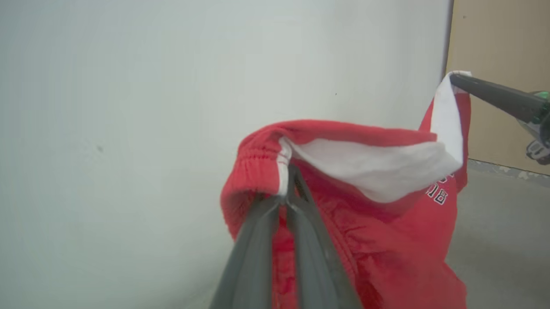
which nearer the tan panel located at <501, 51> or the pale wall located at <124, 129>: The pale wall
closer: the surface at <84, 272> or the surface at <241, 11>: The surface at <84, 272>
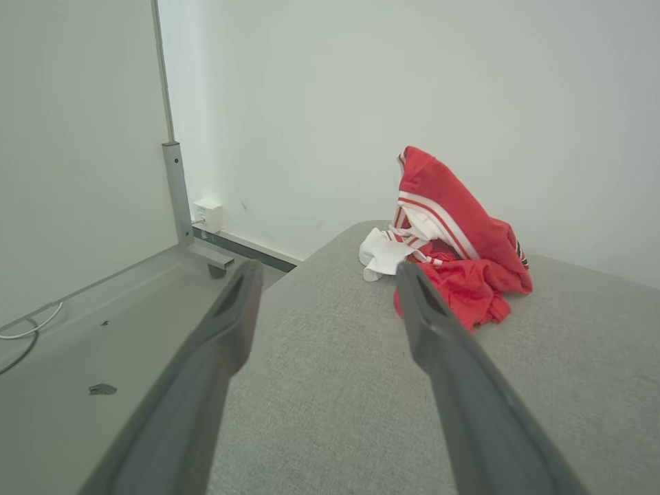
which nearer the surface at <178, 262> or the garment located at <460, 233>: The garment located at <460, 233>
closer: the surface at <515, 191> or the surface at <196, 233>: The surface at <515, 191>
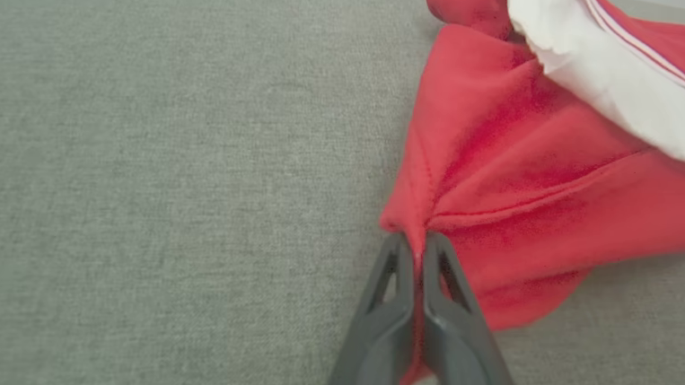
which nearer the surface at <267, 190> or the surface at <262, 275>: The surface at <262, 275>
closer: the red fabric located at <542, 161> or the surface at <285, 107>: The red fabric located at <542, 161>
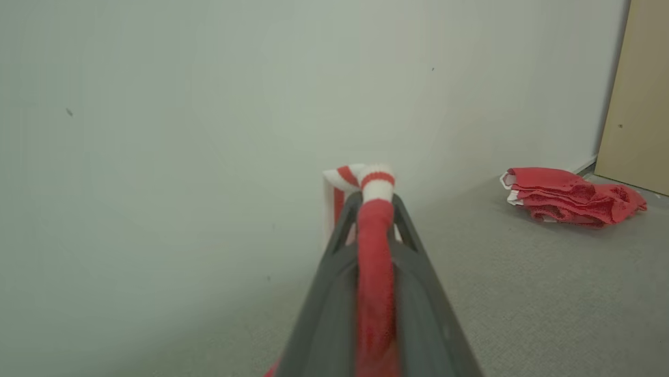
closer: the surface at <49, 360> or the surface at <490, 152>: The surface at <49, 360>
